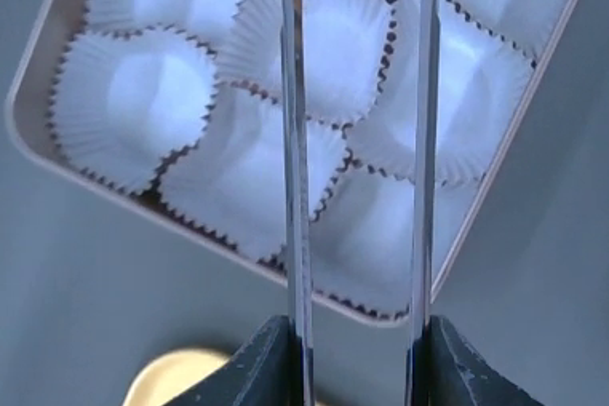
how far ahead along the gripper direction is the tray @ (23, 115)
Measure in centimeters. Answer: 11.9 cm
So is the tray @ (23, 115) left of the fingers, or right of them? Answer: left
